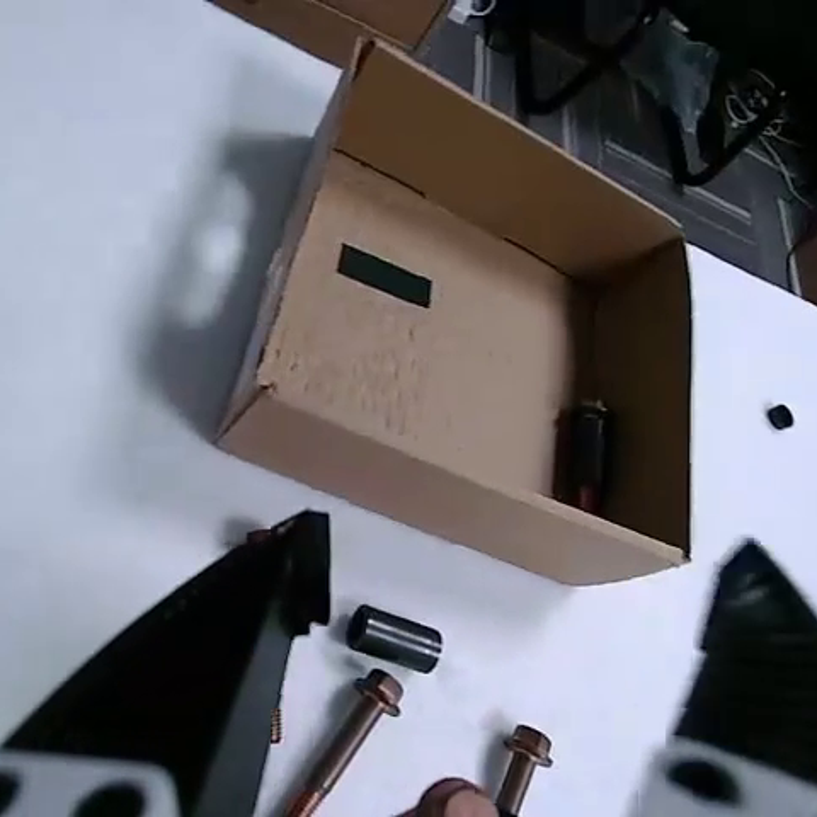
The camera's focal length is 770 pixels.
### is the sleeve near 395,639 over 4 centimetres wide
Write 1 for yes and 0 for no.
0

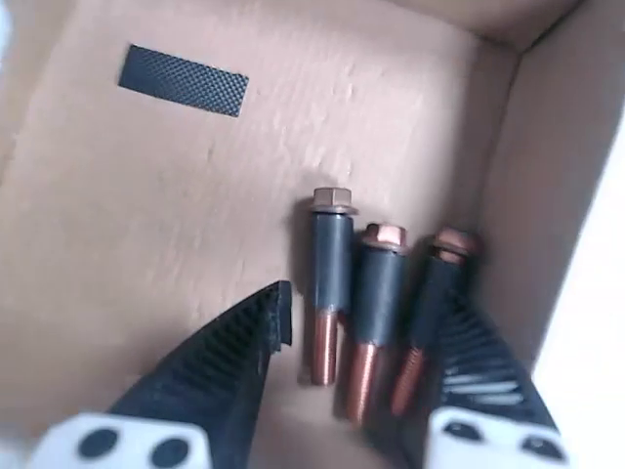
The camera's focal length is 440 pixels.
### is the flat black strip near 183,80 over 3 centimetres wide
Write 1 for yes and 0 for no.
0

